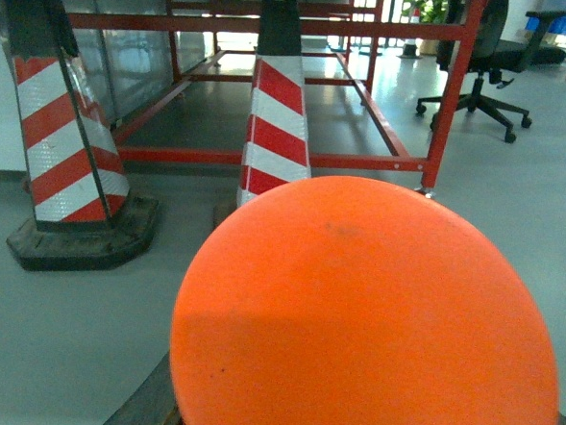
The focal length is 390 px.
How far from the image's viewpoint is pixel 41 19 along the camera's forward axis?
2.742 ft

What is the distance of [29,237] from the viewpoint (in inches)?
40.05

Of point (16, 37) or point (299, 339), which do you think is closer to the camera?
point (299, 339)

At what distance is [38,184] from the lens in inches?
38.16

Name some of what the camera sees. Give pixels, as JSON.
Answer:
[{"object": "bright orange capacitor", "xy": [364, 315]}]

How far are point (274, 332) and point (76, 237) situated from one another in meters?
1.09

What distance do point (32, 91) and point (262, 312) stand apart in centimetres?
103.0

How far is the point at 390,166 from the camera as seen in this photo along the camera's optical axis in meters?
1.36

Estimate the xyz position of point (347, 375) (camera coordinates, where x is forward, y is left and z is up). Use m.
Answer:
(0.066, -0.011, -0.028)

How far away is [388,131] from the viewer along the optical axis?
163.0 centimetres

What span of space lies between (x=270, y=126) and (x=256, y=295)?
36.35 inches

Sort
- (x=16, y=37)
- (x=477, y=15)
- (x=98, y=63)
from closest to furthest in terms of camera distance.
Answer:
(x=16, y=37)
(x=477, y=15)
(x=98, y=63)

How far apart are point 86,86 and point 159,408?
3.465 feet

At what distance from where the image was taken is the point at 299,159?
3.322ft

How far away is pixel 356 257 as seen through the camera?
0.07m

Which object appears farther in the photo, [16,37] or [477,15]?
[477,15]

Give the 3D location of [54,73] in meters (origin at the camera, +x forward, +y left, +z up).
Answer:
(0.874, 0.515, 0.313)

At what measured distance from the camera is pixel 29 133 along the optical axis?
3.006 feet
